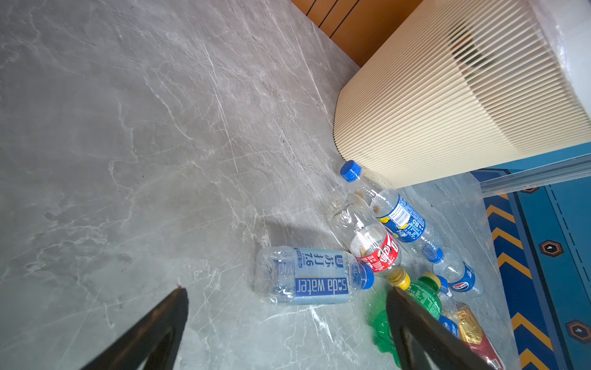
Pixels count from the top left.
**Quick one: is the blue-capped bottle @ (415, 232) farther from the lens than the cream slatted bin @ (458, 100), or closer?**
farther

**From the camera's view, to reach the cream slatted bin @ (458, 100), which way must the blue-labelled bottle @ (298, 275) travel horizontally?**
right

**From the viewpoint of the camera, is the blue-labelled bottle @ (298, 275) to the right or left of the blue-capped bottle @ (415, 232)?**
left

**what vertical direction in the picture gets the gripper closer to the cream slatted bin @ (458, 100), down or up?**
up

